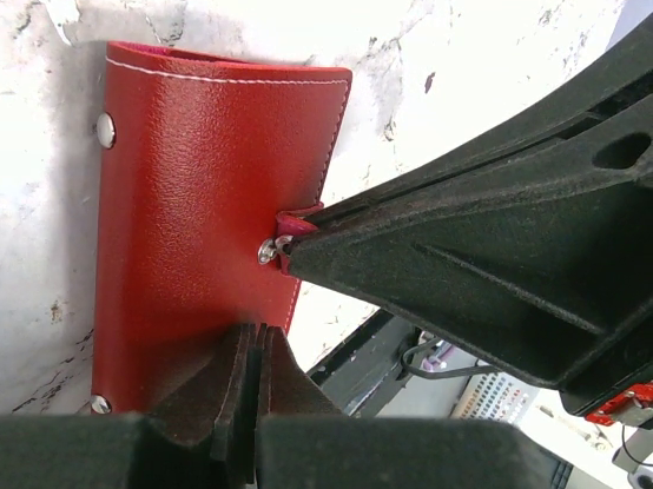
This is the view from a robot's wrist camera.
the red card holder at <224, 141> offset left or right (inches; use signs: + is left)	0.2
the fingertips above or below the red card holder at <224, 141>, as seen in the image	below
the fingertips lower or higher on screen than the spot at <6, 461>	higher
